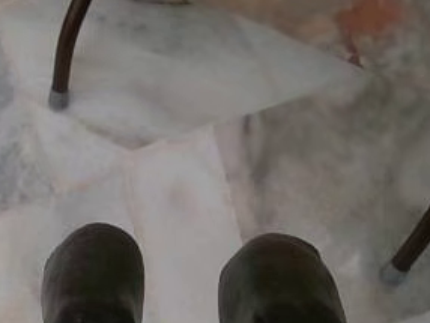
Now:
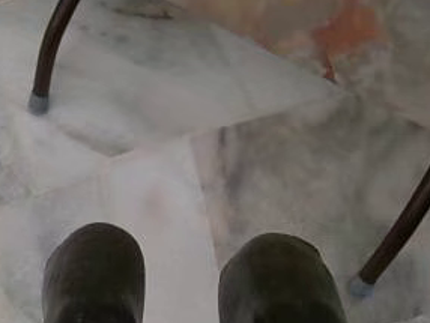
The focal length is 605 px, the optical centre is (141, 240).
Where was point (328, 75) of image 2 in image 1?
[353, 60]
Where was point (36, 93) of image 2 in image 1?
[56, 89]
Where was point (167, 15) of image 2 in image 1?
[186, 1]
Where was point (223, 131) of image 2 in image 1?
[247, 119]
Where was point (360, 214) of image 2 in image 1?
[391, 198]
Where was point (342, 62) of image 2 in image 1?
[367, 45]
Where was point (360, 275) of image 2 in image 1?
[392, 262]
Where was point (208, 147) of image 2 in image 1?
[232, 136]
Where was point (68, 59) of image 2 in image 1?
[86, 52]
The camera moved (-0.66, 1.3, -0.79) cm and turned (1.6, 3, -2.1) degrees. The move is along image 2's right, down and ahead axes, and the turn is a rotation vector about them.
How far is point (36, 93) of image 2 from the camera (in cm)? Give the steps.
Match in image 1: (56, 89)
Lens distortion: small
Without the rotation = (56, 89) rotated by (-1.6, -3, 2.1) degrees = (29, 102)
Parallax in y = 102 - 93 = 9 px, too small to triangulate
Depth ≈ 77.3 cm
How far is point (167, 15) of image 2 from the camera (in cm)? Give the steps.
Match in image 1: (186, 1)
Lens distortion: small
Without the rotation = (186, 1) rotated by (-1.6, -3, 2.1) degrees = (162, 22)
Parallax in y = 22 - 15 = 7 px, too small to triangulate
Depth ≈ 86.5 cm
